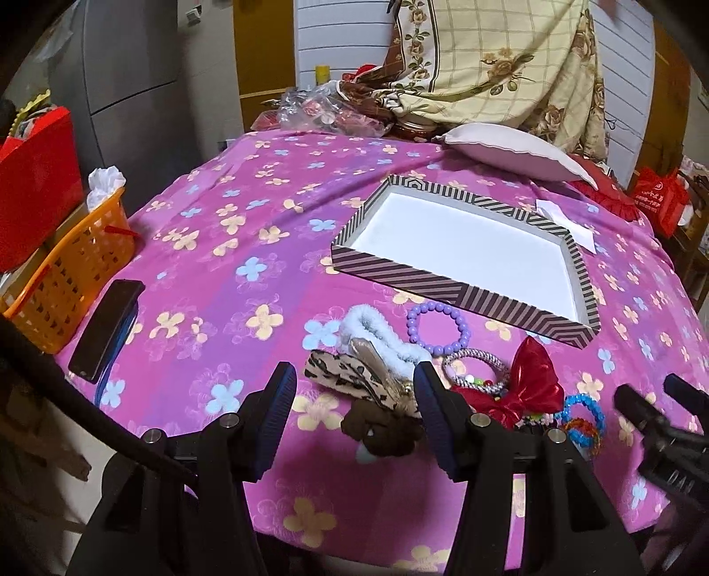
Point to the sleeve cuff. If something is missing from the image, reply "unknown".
unknown
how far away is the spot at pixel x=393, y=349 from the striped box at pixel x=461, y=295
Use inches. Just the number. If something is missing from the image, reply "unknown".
4.3
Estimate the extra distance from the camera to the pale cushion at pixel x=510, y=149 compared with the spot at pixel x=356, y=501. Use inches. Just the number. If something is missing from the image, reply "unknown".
12.2
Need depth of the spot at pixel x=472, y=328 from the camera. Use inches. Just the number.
10.4
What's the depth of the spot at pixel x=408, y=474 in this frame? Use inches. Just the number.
6.8
